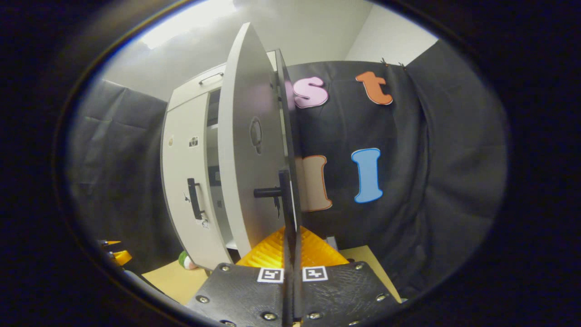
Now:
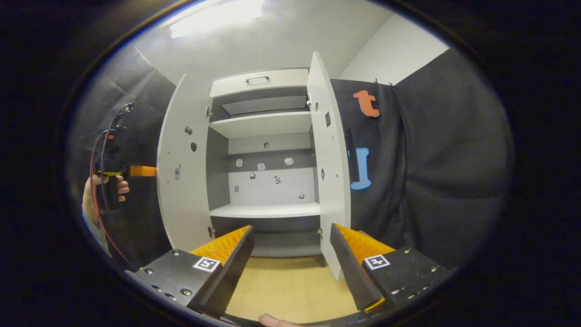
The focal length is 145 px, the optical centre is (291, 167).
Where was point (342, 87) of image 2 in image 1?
[339, 70]
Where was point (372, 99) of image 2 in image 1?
[381, 82]
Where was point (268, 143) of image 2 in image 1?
hidden
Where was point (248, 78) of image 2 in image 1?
[202, 79]
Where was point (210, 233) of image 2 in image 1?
hidden
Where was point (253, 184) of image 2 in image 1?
hidden
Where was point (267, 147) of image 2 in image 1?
hidden
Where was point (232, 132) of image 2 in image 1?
hidden
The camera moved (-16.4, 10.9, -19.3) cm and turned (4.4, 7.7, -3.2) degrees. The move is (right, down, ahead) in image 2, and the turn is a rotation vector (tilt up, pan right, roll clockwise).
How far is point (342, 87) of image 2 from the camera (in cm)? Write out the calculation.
Match in image 1: (339, 70)
Lens distortion: too large to triangulate
Depth ≈ 92.5 cm
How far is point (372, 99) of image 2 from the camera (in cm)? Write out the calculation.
Match in image 1: (381, 82)
Lens distortion: too large to triangulate
Depth ≈ 88.7 cm
